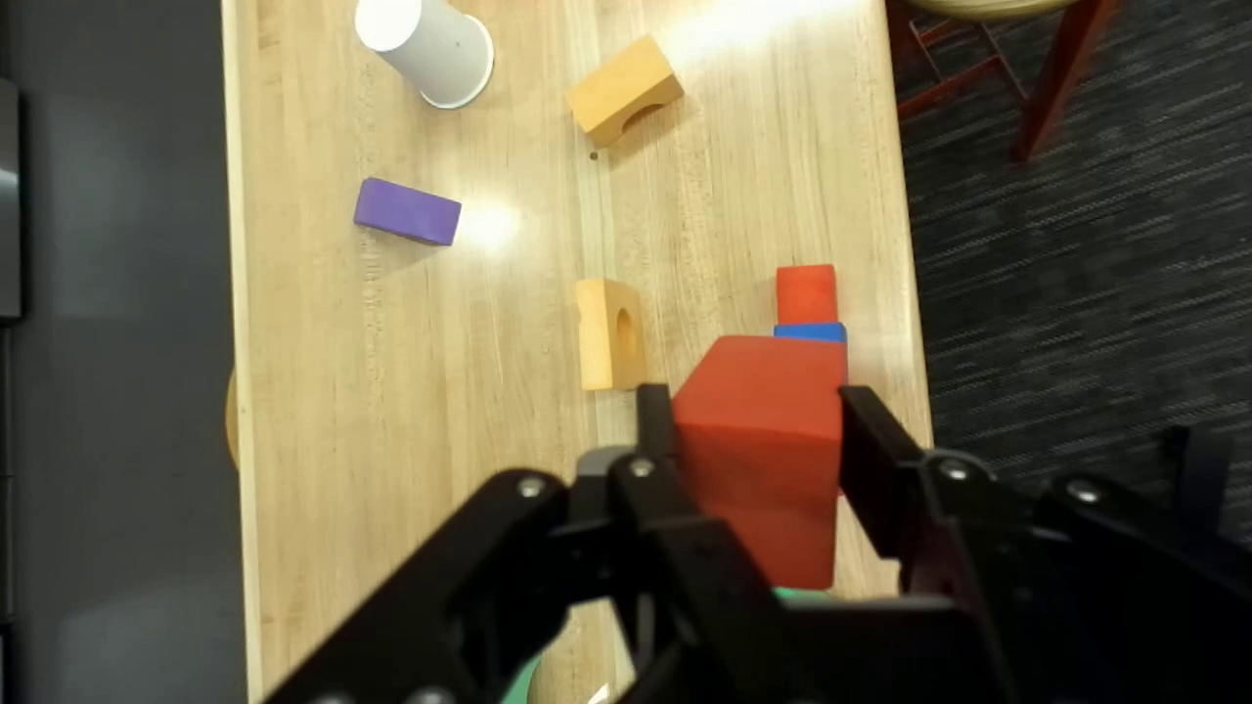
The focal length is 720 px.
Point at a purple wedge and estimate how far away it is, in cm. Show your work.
Pixel: (408, 209)
Edge pixels: (358, 198), (457, 226)
Apparent span = sqrt((457 - 358)^2 + (226 - 198)^2) = 103 px
Actual span: about 8.1 cm
Depth = focal length * actual span / apparent span = 720 * 8.1 / 103 = 56.6 cm
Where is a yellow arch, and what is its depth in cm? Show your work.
Pixel: (623, 89)
Edge pixels: (578, 125), (668, 61)
Apparent span = sqrt((668 - 578)^2 + (125 - 61)^2) = 110 px
Actual span: about 7.7 cm
Depth = focal length * actual span / apparent span = 720 * 7.7 / 110 = 50.4 cm
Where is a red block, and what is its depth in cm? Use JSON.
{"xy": [759, 461], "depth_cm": 14.4}
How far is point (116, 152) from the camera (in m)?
2.536
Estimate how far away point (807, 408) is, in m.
0.151
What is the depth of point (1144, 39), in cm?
130.9
